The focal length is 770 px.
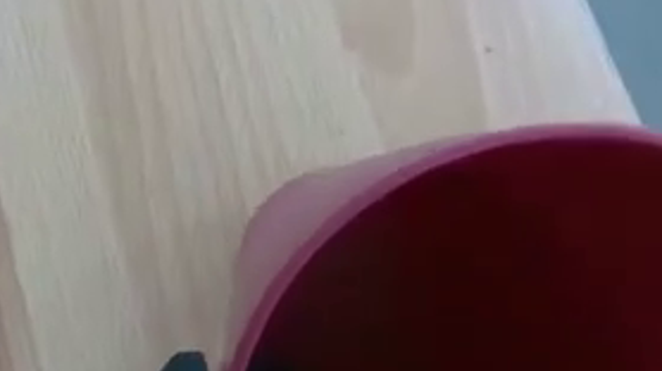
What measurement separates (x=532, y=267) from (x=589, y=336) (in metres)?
0.015

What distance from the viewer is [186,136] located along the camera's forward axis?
8.96 inches

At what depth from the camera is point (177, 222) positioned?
21.7cm

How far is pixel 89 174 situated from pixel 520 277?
13.0 centimetres

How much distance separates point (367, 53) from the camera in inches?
9.62

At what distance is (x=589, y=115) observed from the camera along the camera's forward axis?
253mm

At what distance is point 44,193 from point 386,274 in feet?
0.382

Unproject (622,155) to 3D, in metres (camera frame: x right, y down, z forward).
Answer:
(0.038, -0.004, 0.115)

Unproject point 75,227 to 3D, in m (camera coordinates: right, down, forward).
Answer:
(-0.074, 0.012, 0.216)

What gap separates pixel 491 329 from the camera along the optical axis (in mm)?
151

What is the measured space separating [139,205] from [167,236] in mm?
13

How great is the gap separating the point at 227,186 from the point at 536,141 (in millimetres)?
126

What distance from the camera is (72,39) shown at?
0.234 m

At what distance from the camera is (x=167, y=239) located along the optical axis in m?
0.216

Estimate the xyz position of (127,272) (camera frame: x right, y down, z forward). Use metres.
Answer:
(-0.058, 0.024, 0.214)

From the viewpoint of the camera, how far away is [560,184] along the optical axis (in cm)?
13.0

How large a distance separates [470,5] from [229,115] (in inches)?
3.26

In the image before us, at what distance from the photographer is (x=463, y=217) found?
0.144 m
